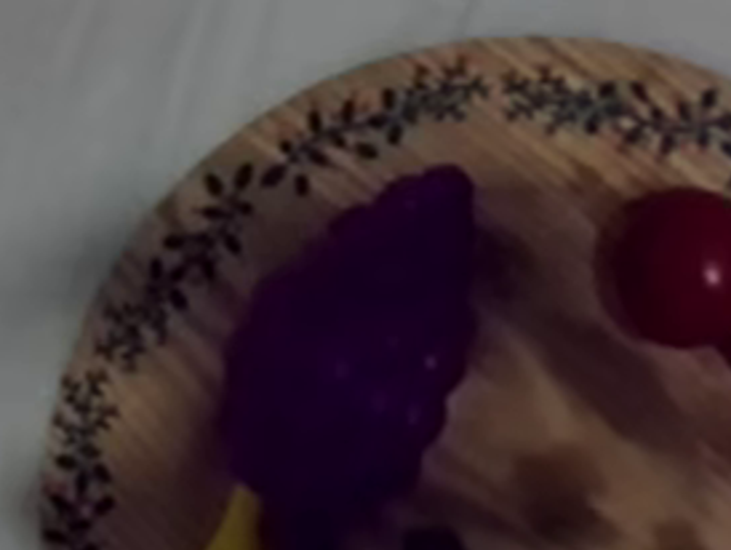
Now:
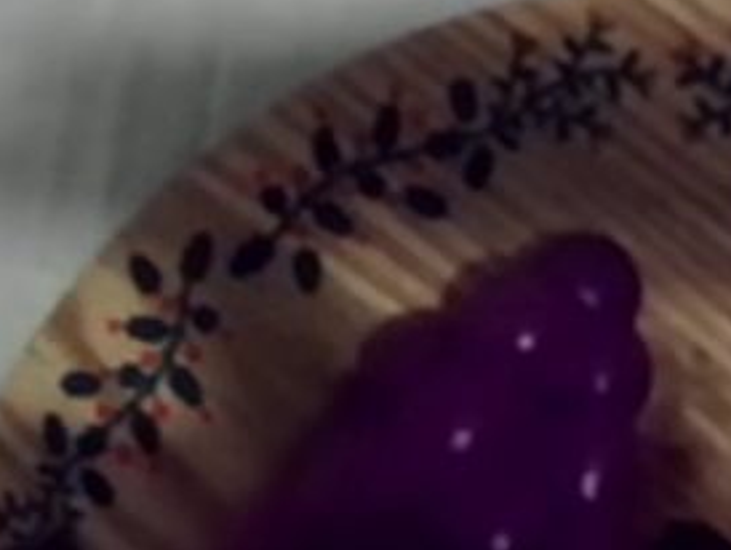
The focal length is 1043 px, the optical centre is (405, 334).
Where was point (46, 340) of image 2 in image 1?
[156, 216]
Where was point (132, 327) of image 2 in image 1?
[204, 211]
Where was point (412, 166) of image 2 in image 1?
[360, 132]
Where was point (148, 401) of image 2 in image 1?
[211, 251]
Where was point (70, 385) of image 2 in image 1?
[167, 242]
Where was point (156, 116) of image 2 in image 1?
[222, 105]
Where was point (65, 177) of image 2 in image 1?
[167, 136]
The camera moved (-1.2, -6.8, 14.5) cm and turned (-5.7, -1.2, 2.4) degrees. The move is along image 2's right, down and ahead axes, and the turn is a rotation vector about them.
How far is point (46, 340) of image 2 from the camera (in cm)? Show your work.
In image 1: (156, 216)
Lens distortion: too large to triangulate
Depth ~ 17.8 cm
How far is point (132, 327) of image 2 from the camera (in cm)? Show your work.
In image 1: (204, 211)
Lens distortion: small
With the camera's turn undone = (204, 211) rotated by (5.7, 1.2, -2.4) degrees = (216, 113)
Shift in y = 113 - 327 = -214 px
Pixels from centre = 113 - 334 = -221 px
Depth = (focal length * move down - pixels from centre * move ahead) / shift = (1043 * (-6.8) - (-221) * 14.5) / (-214) = (-7092.4 - (-3204.5)) / (-214) = -3887.9 / (-214) = 18.2 cm
